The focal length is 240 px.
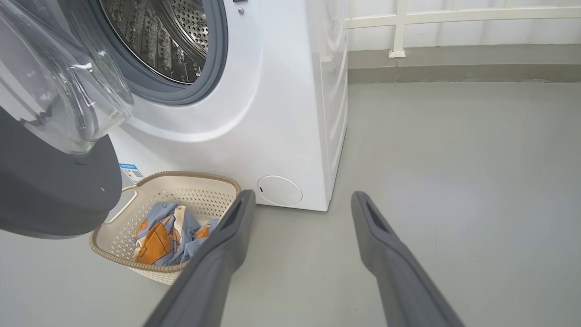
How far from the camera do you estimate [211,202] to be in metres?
0.607

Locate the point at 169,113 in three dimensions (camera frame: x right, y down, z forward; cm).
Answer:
(-25.2, -10.5, 51.2)

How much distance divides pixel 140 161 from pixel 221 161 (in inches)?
9.85

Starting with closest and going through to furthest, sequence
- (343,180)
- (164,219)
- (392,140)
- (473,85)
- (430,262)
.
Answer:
(430,262)
(164,219)
(343,180)
(392,140)
(473,85)

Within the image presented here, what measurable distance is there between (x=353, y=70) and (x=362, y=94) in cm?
12.4

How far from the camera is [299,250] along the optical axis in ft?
1.744

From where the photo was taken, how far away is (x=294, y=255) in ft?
1.727

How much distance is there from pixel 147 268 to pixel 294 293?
259mm

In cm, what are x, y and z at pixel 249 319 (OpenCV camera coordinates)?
(-7.3, 27.8, 44.6)

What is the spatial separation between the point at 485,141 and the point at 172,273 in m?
0.837

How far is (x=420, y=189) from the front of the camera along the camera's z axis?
1.970 ft

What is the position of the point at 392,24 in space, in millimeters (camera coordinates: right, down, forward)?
(424, -580, 995)

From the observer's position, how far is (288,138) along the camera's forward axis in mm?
446

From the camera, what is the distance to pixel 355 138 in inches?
31.67

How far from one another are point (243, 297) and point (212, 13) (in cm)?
48.9

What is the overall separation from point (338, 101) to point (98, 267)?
0.692 meters

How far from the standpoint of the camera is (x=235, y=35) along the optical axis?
361 millimetres

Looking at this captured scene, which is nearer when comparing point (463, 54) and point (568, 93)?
point (568, 93)

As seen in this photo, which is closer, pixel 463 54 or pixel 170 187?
pixel 170 187

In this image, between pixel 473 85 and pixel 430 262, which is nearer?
pixel 430 262

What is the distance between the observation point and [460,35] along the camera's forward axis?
3.504ft

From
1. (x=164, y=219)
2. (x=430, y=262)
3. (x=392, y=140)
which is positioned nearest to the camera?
(x=430, y=262)

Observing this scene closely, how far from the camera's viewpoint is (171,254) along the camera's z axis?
50.9 cm
